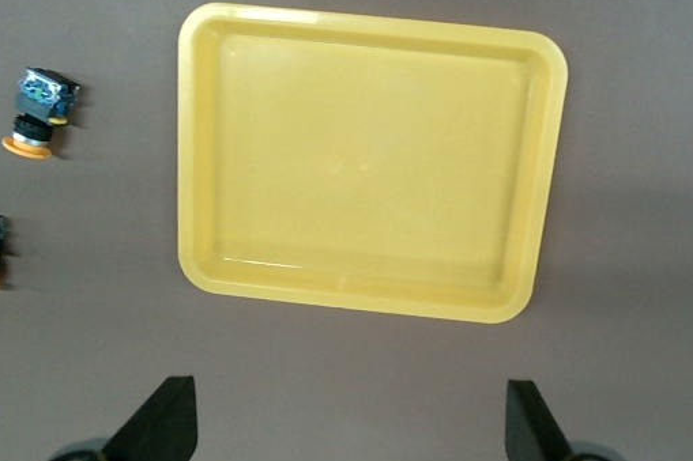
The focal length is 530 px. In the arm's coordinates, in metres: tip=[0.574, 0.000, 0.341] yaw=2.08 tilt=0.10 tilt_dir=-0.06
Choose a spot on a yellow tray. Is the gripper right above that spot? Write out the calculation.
Yellow tray: pixel (366, 157)
Going straight down, the gripper lands at: (397, 191)
Offset right in the picture ~ -0.027 m
Offset up in the picture ~ 0.033 m
Picture right, in the arm's axes = (cos(yaw), sin(yaw)) = (cos(2.08), sin(2.08)) = (-0.487, 0.873)
Picture up, in the arm's axes = (-sin(yaw), cos(yaw)) = (-0.873, -0.487)
Move = offset right * picture right + offset up * picture up = -0.027 * (-0.487, 0.873) + 0.033 * (-0.873, -0.487) = (-0.016, -0.040) m
Target = tip + move = (0.574, 0.000) + (-0.016, -0.040) = (0.558, -0.040) m
Length of the move = sqrt((-0.016)**2 + (-0.040)**2) = 0.043 m
Lined up (within 0.02 m)? 0.043 >= 0.02, so no
